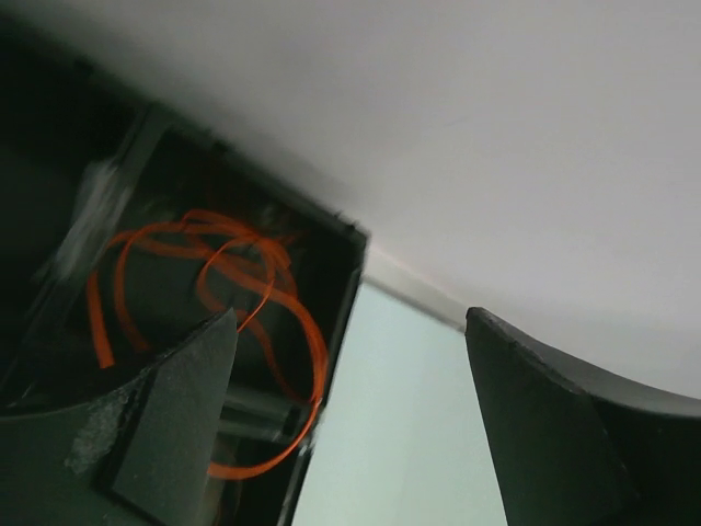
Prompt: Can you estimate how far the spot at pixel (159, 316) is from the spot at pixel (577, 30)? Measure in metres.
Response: 0.252 metres.

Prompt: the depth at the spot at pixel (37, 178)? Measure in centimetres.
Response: 23.0 centimetres.

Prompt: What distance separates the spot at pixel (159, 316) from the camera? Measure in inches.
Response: 10.1 inches.

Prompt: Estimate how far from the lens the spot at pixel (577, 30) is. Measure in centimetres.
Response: 15.1 centimetres.

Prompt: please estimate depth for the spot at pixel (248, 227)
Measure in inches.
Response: 11.2 inches.

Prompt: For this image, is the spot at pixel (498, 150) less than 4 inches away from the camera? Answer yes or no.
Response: No.

